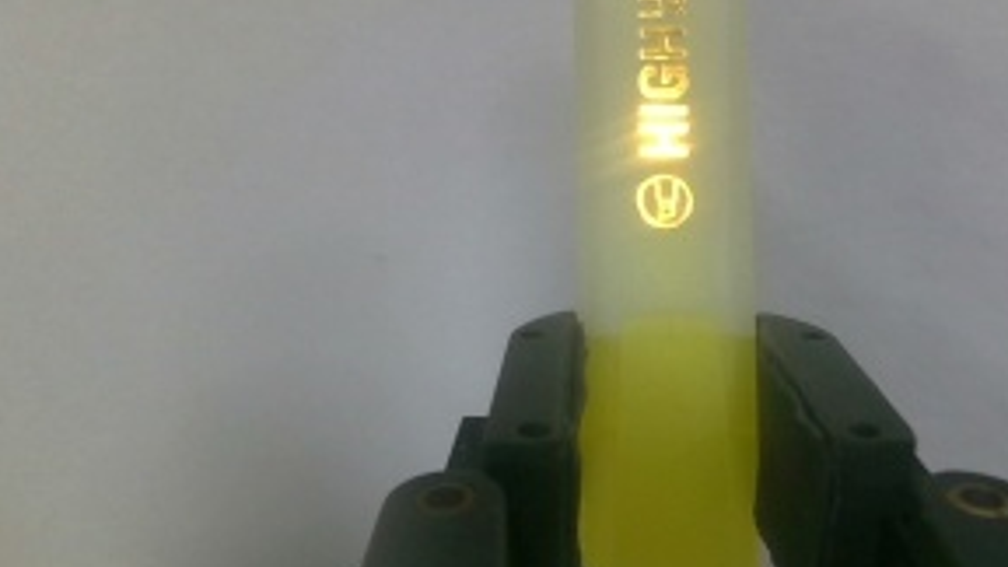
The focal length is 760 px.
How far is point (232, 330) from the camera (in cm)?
16.5
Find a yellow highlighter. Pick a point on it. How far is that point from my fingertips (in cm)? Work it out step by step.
Where the fingertips would meet: pixel (657, 372), depth ≈ 11.2 cm
Yellow highlighter: pixel (666, 442), depth ≈ 8.3 cm
Ahead = object depth − fingertip depth = 8.3 − 11.2 = -2.9 cm
Right of the fingertips ≈ -0.1 cm
Down from the fingertips ≈ 0.6 cm
Distance = √(ahead² + right² + down²) = √((-2.9)² + (-0.1)² + 0.6²) = 3.0 cm
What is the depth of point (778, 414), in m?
0.080
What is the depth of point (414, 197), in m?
0.170
